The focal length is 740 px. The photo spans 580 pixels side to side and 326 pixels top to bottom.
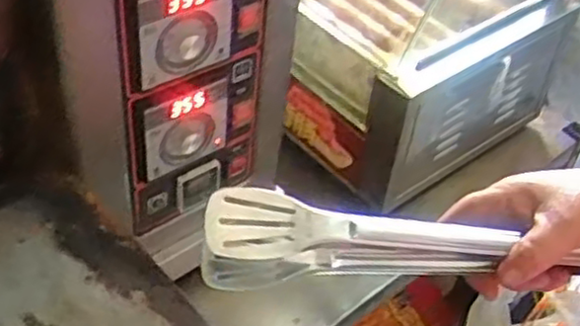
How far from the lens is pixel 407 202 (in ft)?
3.136

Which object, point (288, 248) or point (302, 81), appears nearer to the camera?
point (288, 248)

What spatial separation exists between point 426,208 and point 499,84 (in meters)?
0.190

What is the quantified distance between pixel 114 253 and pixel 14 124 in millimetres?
161

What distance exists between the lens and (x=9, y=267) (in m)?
0.570

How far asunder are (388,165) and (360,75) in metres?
0.128

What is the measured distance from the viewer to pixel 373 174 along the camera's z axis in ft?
3.151

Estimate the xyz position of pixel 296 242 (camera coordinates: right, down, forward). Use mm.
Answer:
(4, 48, 447)

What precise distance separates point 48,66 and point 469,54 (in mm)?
501

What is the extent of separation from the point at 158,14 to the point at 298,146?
49.4 cm

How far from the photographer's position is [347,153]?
3.149 feet

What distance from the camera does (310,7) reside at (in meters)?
0.949

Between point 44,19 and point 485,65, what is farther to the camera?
point 485,65

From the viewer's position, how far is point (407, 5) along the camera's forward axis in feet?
3.323

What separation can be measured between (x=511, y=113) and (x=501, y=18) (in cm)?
16.7

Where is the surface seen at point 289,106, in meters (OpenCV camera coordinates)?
(-0.001, -0.079, 1.024)

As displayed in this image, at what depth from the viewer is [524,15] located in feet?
3.118

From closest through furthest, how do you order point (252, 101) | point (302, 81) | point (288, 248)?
1. point (288, 248)
2. point (252, 101)
3. point (302, 81)

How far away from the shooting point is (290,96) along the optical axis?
1015 mm

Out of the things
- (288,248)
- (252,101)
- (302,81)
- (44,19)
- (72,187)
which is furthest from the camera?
(302,81)

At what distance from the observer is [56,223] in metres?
0.602

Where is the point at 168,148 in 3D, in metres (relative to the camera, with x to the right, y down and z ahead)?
(-0.116, -0.014, 0.702)

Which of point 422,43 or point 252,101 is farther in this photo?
point 422,43
